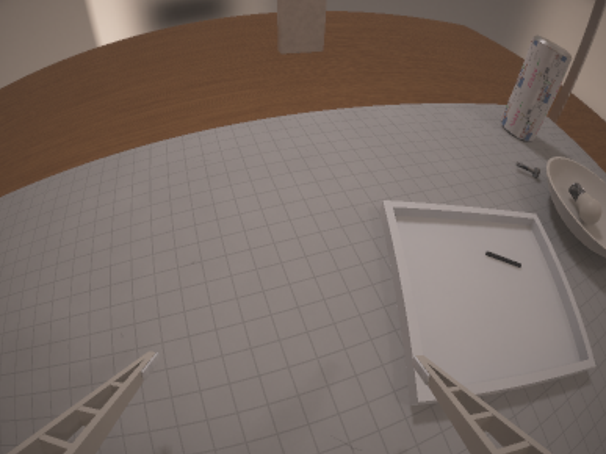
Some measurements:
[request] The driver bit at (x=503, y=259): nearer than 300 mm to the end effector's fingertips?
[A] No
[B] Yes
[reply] [B] Yes
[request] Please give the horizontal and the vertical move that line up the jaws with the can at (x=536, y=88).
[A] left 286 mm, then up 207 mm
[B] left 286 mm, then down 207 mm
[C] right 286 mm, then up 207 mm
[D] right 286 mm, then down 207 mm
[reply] [C] right 286 mm, then up 207 mm
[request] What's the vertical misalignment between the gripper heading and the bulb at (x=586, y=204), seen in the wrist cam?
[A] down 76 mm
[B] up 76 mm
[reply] [B] up 76 mm
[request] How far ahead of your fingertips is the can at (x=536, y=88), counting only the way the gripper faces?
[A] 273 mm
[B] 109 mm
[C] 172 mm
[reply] [C] 172 mm
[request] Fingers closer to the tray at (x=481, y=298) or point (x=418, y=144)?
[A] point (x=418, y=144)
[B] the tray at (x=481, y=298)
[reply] [B] the tray at (x=481, y=298)
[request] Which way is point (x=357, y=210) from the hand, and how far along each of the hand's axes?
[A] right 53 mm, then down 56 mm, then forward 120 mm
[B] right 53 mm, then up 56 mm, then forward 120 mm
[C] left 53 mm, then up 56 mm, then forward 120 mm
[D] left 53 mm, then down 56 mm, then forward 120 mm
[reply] [B] right 53 mm, then up 56 mm, then forward 120 mm
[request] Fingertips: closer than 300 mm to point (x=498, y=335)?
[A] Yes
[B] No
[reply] [A] Yes
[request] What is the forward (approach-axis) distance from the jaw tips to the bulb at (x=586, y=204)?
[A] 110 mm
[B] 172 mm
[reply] [A] 110 mm
